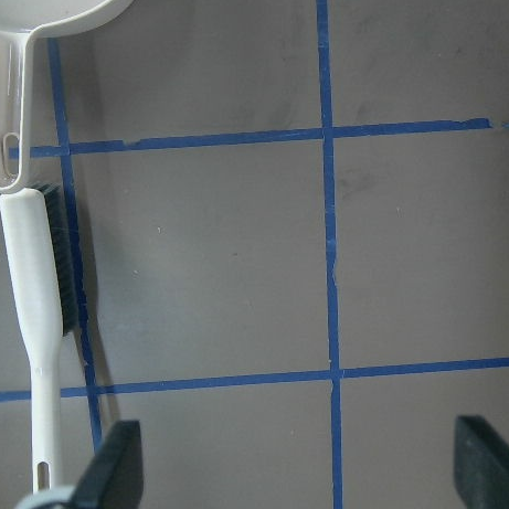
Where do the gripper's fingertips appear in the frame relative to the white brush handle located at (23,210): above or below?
below
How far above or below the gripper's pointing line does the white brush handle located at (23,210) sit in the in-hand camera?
up: 6.1 centimetres
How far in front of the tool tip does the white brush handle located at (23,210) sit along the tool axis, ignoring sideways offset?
27.0 centimetres
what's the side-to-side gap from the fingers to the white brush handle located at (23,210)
left: 20.6 centimetres
